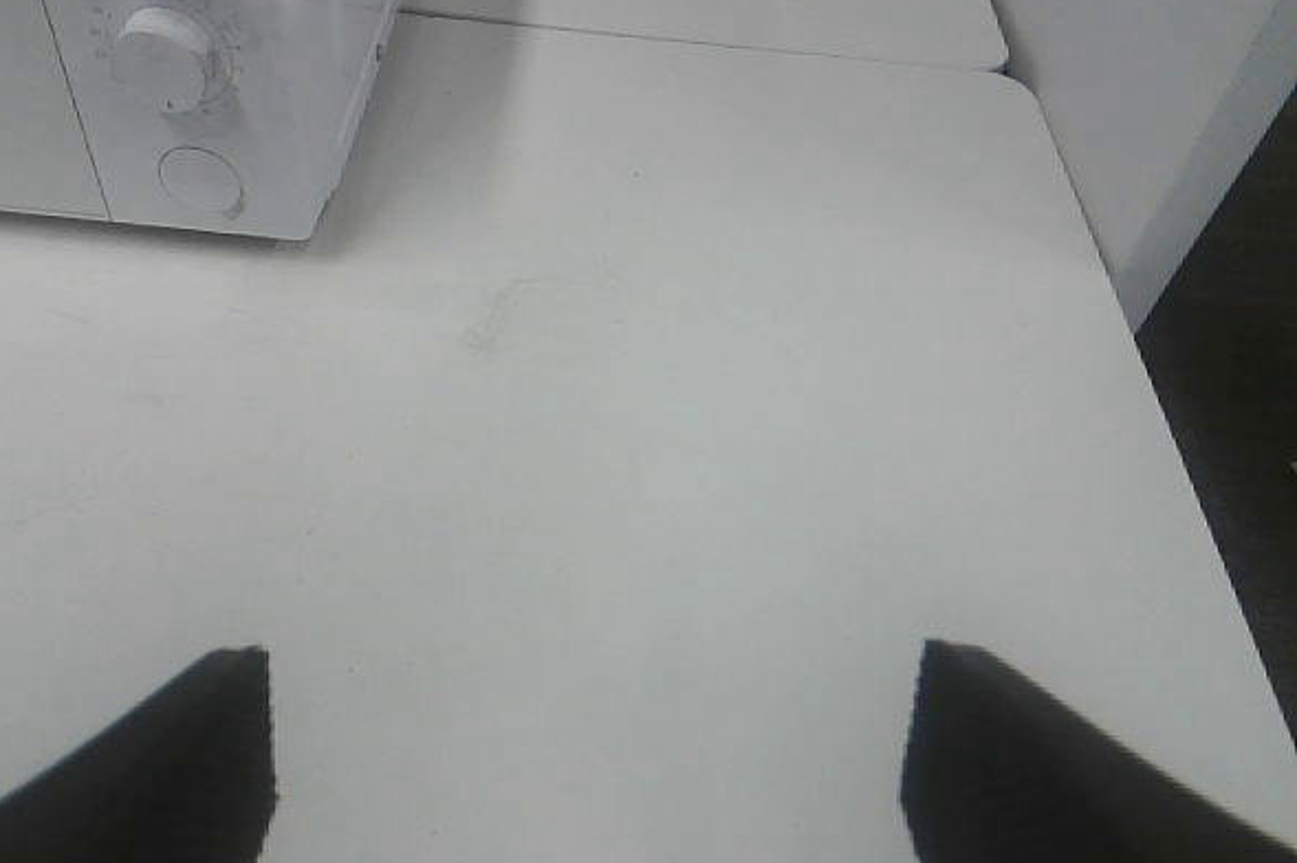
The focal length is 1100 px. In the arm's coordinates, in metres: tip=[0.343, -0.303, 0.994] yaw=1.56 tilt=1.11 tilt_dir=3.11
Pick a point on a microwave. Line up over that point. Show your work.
Microwave: at (183, 91)
Where the gripper would land: below the picture
Offset right in the picture ≈ -0.147 m
Offset up in the picture ≈ 0.332 m
Picture right, in the arm's axes = (cos(yaw), sin(yaw)) = (cos(1.56), sin(1.56)) = (0.011, 1.000)
Picture up, in the arm's axes = (-sin(yaw), cos(yaw)) = (-1.000, 0.011)
Move = offset right × picture right + offset up × picture up = -0.147 × (0.011, 1.000) + 0.332 × (-1.000, 0.011) = (-0.334, -0.143) m
Target = tip + move = (0.343, -0.303) + (-0.334, -0.143) = (0.009, -0.446) m
Length of the move = √((-0.334)² + (-0.143)²) = 0.363 m
Already lined up (within 0.02 m)? 0.363 ≥ 0.02, so no
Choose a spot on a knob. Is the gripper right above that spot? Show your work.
Knob: at (164, 51)
Where the gripper would land: below the picture
Offset right in the picture ≈ -0.151 m
Offset up in the picture ≈ 0.332 m
Picture right, in the arm's axes = (cos(yaw), sin(yaw)) = (cos(1.56), sin(1.56)) = (0.011, 1.000)
Picture up, in the arm's axes = (-sin(yaw), cos(yaw)) = (-1.000, 0.011)
Move = offset right × picture right + offset up × picture up = -0.151 × (0.011, 1.000) + 0.332 × (-1.000, 0.011) = (-0.334, -0.147) m
Target = tip + move = (0.343, -0.303) + (-0.334, -0.147) = (0.009, -0.450) m
Length of the move = √((-0.334)² + (-0.147)²) = 0.365 m
Lined up (within 0.02 m)? 0.365 ≥ 0.02, so no
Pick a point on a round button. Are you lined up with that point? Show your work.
Round button: at (199, 179)
Where the gripper would land: below the picture
Offset right in the picture ≈ -0.156 m
Offset up in the picture ≈ 0.350 m
Picture right, in the arm's axes = (cos(yaw), sin(yaw)) = (cos(1.56), sin(1.56)) = (0.011, 1.000)
Picture up, in the arm's axes = (-sin(yaw), cos(yaw)) = (-1.000, 0.011)
Move = offset right × picture right + offset up × picture up = -0.156 × (0.011, 1.000) + 0.350 × (-1.000, 0.011) = (-0.352, -0.152) m
Target = tip + move = (0.343, -0.303) + (-0.352, -0.152) = (-0.009, -0.455) m
Length of the move = √((-0.352)² + (-0.152)²) = 0.383 m
Lined up (within 0.02 m)? 0.383 ≥ 0.02, so no
